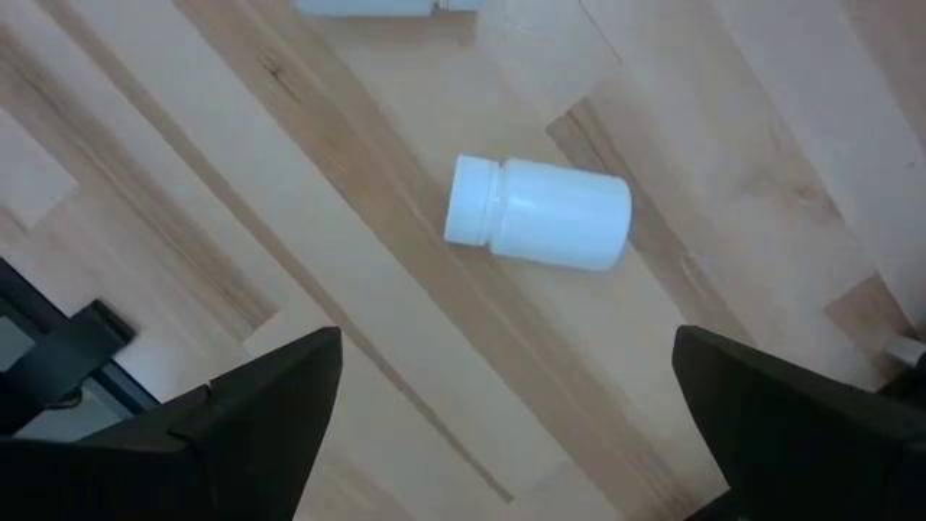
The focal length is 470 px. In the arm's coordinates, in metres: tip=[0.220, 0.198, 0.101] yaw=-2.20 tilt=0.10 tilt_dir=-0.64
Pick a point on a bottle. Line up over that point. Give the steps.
Bottle: pixel (531, 209)
Going straight down, the gripper lands at: (491, 255)
Offset right in the image: about 0.015 m
Offset up in the image: about 0.020 m
Image right, in the arm's axes = (cos(yaw), sin(yaw)) = (cos(-2.20), sin(-2.20)) = (-0.589, -0.808)
Image up, in the arm's axes = (-sin(yaw), cos(yaw)) = (0.808, -0.589)
Move = offset right * image right + offset up * image up = 0.015 * (-0.589, -0.808) + 0.020 * (0.808, -0.589) = (0.007, -0.024) m
Goal = tip + move = (0.220, 0.198) + (0.007, -0.024) = (0.227, 0.174) m
Length of the move = sqrt(0.007^2 + (-0.024)^2) = 0.025 m
Lined up to begin with (within 0.02 m)? 0.025 >= 0.02, so no
